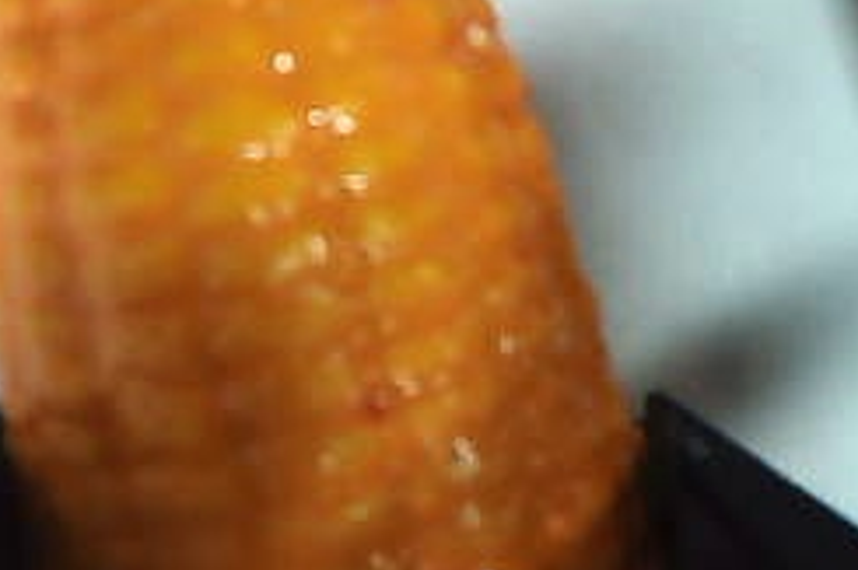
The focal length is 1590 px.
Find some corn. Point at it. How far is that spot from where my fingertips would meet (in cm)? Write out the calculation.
Where the fingertips would meet: at (350, 513), depth ≈ 12.3 cm
Corn: at (260, 305), depth ≈ 10.6 cm
Forward = object depth − fingertip depth = 10.6 − 12.3 = -1.7 cm
Right of the fingertips ≈ -0.6 cm
Down from the fingertips ≈ -1.8 cm
Total distance = √(forward² + right² + down²) = √((-1.7)² + (-0.6)² + (-1.8)²) = 2.5 cm
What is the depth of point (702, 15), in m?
0.151
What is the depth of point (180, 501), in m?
0.107
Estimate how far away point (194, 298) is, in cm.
10.7
